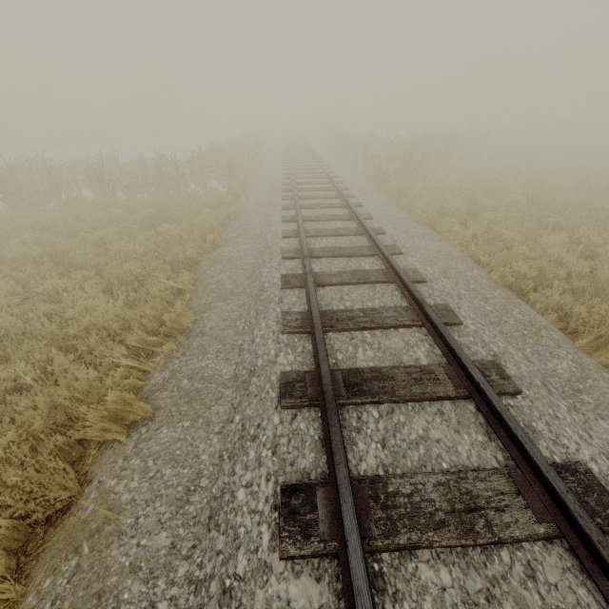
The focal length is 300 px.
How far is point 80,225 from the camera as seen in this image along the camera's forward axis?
29.8 feet

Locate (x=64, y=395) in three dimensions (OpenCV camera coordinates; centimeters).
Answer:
(-264, 100, 335)

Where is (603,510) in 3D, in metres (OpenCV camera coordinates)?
(2.16, 1.49, 2.20)

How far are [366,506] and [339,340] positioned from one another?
6.59ft

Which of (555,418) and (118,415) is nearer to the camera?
(555,418)

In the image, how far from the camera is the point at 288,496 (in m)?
2.32

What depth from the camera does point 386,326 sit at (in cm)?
413

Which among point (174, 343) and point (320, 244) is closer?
point (174, 343)

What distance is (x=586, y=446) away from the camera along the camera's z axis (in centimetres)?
269

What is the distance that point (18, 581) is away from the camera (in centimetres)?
246

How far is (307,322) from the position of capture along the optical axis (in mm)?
4211

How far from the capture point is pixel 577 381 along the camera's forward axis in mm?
3518

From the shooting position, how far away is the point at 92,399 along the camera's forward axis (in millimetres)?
3572

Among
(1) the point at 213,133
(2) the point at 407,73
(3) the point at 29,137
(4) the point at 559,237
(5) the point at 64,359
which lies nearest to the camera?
(5) the point at 64,359

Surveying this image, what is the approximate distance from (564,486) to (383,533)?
1.34m

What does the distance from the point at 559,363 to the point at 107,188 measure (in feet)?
49.3

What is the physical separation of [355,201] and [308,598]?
9.83 metres

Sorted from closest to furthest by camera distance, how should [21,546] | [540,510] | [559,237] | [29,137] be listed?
1. [540,510]
2. [21,546]
3. [559,237]
4. [29,137]

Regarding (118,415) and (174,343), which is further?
(174,343)

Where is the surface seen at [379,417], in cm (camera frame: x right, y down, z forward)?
(73, 110, 296)

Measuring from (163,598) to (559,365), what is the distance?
4563mm

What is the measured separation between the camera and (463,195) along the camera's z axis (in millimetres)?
11492
